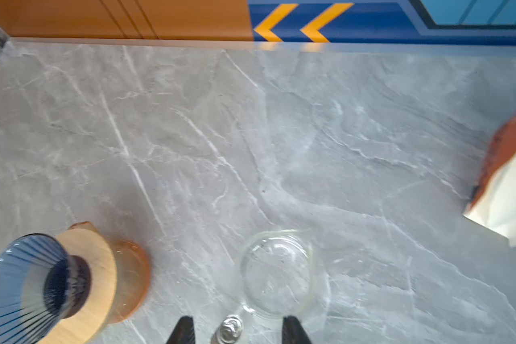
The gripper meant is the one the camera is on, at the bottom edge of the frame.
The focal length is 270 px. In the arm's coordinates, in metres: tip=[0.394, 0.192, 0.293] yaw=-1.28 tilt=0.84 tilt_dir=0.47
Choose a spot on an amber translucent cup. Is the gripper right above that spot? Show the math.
Amber translucent cup: at (133, 276)
Spot straight below the gripper: (282, 295)
Error right in the image ≈ -0.188 m
Error up in the image ≈ 0.023 m
Image right, in the arm's axes = (cos(yaw), sin(yaw)) = (cos(-1.28), sin(-1.28)) = (0.287, -0.958)
Image up, in the arm's axes = (-sin(yaw), cos(yaw)) = (0.958, 0.287)
Move = error right * image right + error up * image up = -0.188 * (0.287, -0.958) + 0.023 * (0.958, 0.287) = (-0.032, 0.187) m
New position = tip + move = (0.394, 0.192) + (-0.032, 0.187) = (0.362, 0.379) m
Distance to move = sqrt((-0.032)^2 + 0.187^2) = 0.190 m
Lined up (within 0.02 m)? 0.190 >= 0.02, so no
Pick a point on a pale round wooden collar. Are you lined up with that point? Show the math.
Pale round wooden collar: at (99, 260)
Spot straight below the gripper: (282, 295)
Error right in the image ≈ -0.194 m
Error up in the image ≈ 0.037 m
Image right, in the arm's axes = (cos(yaw), sin(yaw)) = (cos(-1.28), sin(-1.28)) = (0.287, -0.958)
Image up, in the arm's axes = (-sin(yaw), cos(yaw)) = (0.958, 0.287)
Move = error right * image right + error up * image up = -0.194 * (0.287, -0.958) + 0.037 * (0.958, 0.287) = (-0.020, 0.196) m
New position = tip + move = (0.394, 0.192) + (-0.020, 0.196) = (0.374, 0.388) m
Distance to move = sqrt((-0.020)^2 + 0.196^2) = 0.197 m
Lined up (within 0.02 m)? 0.197 >= 0.02, so no
